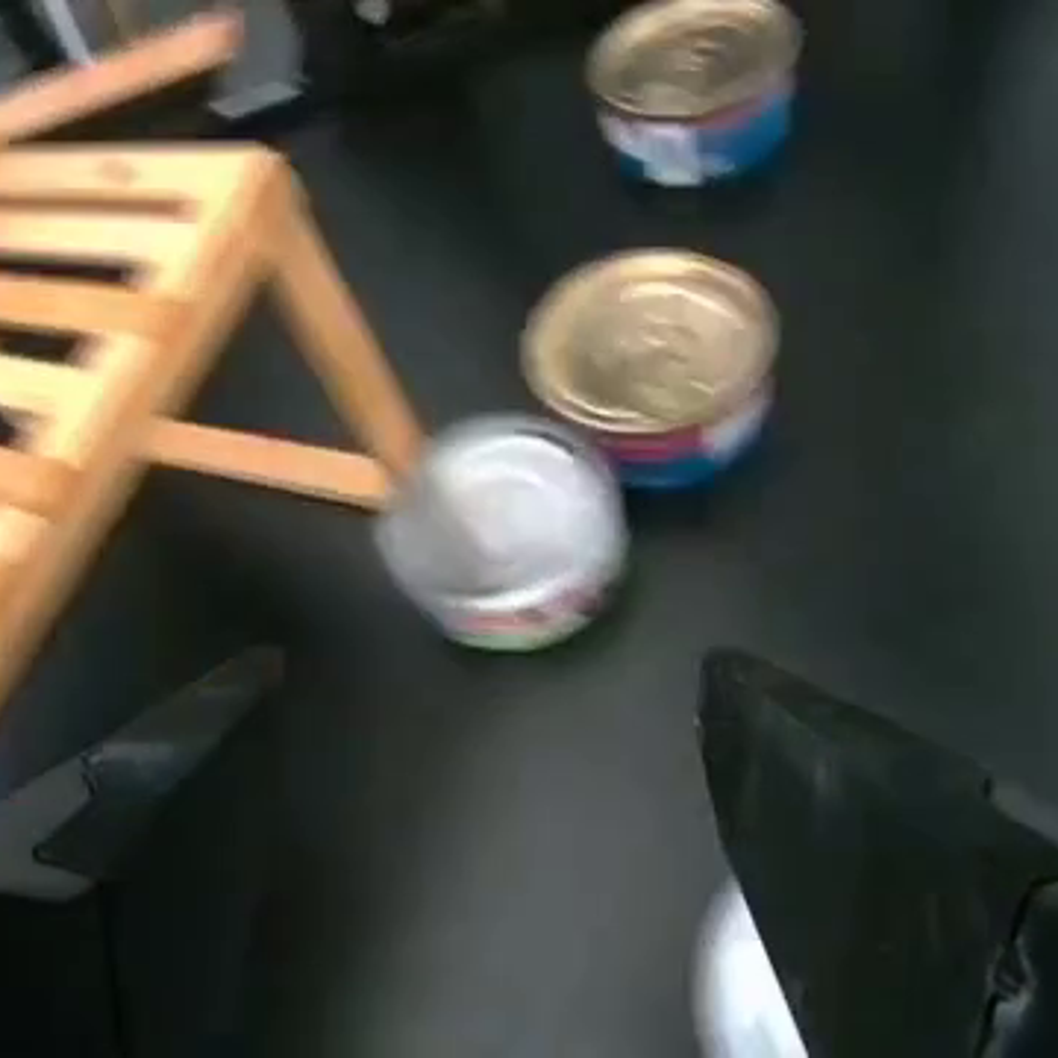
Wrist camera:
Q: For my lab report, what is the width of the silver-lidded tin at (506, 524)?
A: 3.5 inches.
